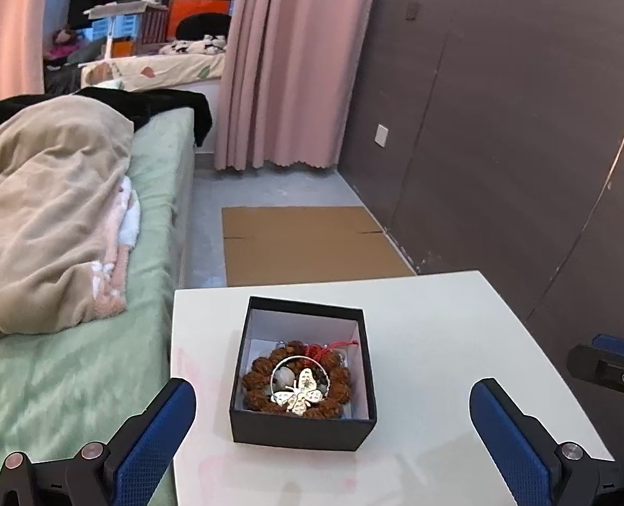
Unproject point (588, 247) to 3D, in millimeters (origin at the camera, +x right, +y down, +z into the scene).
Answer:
(608, -30, 536)

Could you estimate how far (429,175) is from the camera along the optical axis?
1.111m

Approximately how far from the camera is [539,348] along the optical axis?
347 millimetres

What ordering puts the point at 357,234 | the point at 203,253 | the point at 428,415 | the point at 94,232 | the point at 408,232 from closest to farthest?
the point at 428,415 < the point at 94,232 < the point at 203,253 < the point at 408,232 < the point at 357,234

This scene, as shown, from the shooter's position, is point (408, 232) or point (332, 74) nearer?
point (408, 232)

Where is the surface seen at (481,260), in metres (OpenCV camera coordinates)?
(0.500, 0.014, 0.881)

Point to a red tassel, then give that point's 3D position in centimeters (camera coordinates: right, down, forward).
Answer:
(318, 350), at (0.5, 8.6, 28.0)

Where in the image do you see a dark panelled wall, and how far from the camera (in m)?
(541,127), 0.636 m

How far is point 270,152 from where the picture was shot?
171.1 centimetres

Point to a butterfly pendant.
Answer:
[300,392]

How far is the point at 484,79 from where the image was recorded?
0.798 metres

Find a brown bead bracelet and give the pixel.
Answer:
(257, 379)

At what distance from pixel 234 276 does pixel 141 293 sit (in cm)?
70.7

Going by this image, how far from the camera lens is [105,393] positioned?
239 millimetres

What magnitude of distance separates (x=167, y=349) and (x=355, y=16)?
1649 mm

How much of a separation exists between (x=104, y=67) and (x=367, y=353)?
5.877 ft

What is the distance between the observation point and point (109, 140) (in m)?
0.533

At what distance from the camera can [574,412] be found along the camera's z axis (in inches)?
10.40

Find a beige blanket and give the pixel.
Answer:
[19, 233]

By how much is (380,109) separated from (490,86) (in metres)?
0.683

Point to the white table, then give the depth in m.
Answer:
[435,330], 0.363 m

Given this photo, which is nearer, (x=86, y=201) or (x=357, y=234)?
(x=86, y=201)

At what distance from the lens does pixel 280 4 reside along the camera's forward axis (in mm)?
1196
